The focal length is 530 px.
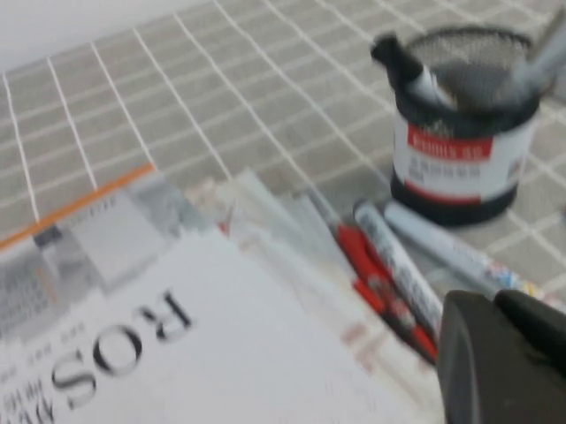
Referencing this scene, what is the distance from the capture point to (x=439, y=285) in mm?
322

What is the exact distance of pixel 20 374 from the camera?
0.856 feet

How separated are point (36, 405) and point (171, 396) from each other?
64 millimetres

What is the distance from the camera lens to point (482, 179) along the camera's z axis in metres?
0.317

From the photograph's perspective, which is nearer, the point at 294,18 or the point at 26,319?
the point at 26,319

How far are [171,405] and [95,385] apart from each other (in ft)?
0.130

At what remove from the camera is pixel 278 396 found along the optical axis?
233 mm

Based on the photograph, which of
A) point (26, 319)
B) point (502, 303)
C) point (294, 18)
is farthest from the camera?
point (294, 18)

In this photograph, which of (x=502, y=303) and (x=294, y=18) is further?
(x=294, y=18)

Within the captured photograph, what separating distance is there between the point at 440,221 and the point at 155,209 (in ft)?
0.592

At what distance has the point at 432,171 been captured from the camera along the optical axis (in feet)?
1.052

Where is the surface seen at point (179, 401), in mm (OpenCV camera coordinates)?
(-44, 81, 239)

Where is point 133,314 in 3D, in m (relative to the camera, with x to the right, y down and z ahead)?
(-0.073, 0.049, 0.274)

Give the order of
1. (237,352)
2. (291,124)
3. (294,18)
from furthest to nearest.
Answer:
(294,18)
(291,124)
(237,352)

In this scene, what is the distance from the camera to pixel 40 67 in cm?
56.6

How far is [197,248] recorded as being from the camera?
0.979 ft

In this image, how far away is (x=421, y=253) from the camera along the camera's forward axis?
339 millimetres

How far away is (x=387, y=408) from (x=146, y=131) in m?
0.331

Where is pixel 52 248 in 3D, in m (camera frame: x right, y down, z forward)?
(-0.131, 0.017, 0.314)

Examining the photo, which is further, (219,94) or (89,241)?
(219,94)

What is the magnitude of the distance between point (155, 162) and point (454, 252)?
9.64 inches

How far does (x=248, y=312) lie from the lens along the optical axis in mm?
265

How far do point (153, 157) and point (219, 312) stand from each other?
0.213m
